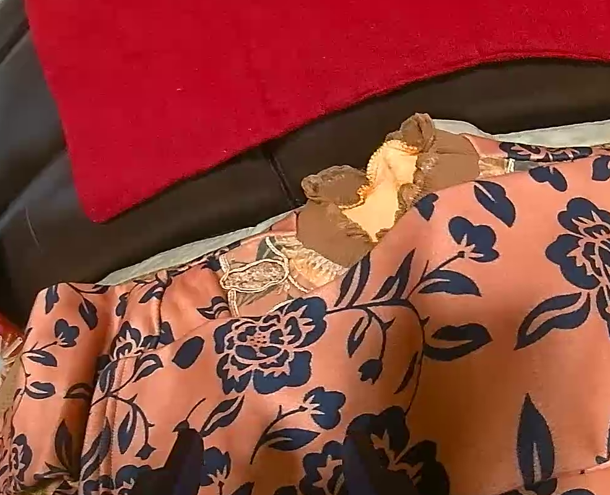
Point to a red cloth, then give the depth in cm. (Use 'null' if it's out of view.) (322,25), 28 centimeters
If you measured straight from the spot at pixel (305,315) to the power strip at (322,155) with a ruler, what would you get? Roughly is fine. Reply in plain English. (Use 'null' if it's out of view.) null
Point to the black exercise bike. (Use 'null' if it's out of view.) null
